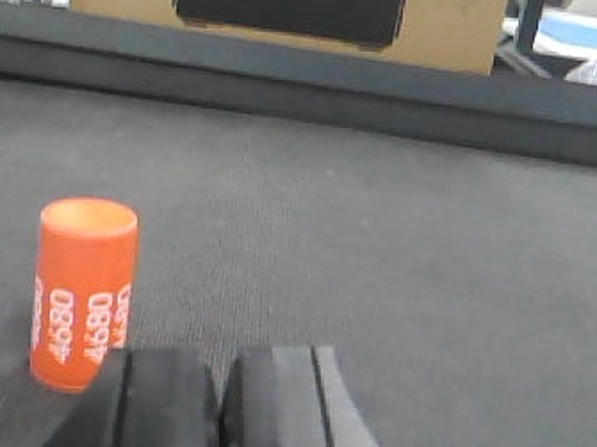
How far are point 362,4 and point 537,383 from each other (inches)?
20.5 inches
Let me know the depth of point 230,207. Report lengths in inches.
25.9 inches
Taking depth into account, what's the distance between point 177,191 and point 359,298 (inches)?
7.4 inches
